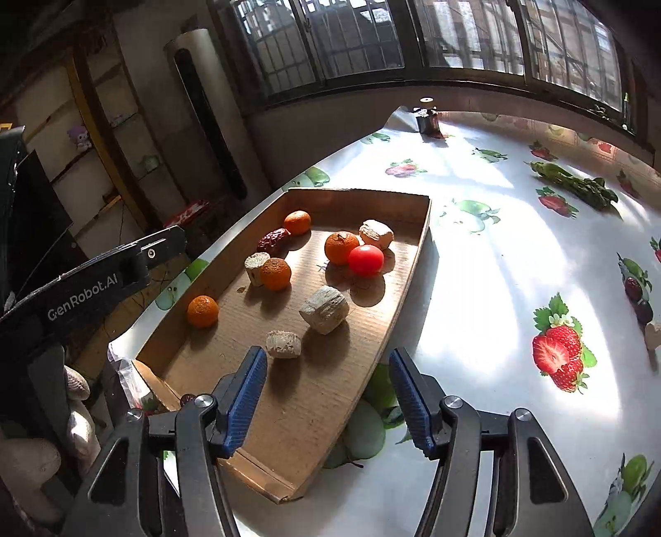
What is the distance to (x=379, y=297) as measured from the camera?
0.219m

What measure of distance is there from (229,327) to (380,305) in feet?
0.484

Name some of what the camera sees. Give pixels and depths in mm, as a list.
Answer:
- glossy fruit-print tablecloth (474, 289): 199 mm

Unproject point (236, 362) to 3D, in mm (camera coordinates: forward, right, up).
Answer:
(207, -80, -68)

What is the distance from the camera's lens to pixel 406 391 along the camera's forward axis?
0.092m

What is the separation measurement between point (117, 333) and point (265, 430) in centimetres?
172.9

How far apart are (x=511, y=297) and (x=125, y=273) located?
0.263 metres

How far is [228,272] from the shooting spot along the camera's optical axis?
284mm

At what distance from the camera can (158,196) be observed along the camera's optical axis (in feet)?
4.895

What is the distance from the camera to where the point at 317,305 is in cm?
18.8

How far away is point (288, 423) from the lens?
0.529 ft

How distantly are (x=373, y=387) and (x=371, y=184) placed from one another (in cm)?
31.7

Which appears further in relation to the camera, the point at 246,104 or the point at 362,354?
the point at 246,104

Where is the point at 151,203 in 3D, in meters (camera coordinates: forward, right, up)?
(1.480, -1.296, 0.603)

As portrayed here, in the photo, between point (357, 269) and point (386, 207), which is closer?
point (357, 269)

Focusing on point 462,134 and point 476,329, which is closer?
point 476,329

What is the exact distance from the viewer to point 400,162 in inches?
16.37

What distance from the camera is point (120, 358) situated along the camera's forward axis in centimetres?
21.7
